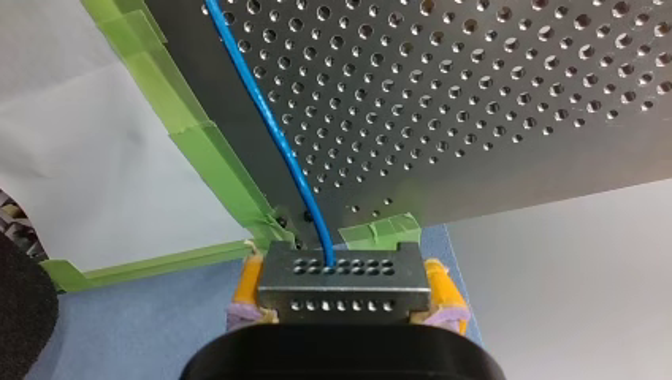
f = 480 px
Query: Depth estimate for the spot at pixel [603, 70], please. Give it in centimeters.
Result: Maybe 29.6 cm.
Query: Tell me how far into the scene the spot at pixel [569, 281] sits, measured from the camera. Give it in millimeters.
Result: It's 573 mm away.
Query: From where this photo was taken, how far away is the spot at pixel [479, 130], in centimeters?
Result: Its depth is about 33.8 cm.
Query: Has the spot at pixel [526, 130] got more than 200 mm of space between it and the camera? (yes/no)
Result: yes
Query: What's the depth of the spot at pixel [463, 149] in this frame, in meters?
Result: That's 0.351 m.
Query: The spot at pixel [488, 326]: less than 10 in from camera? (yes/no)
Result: no
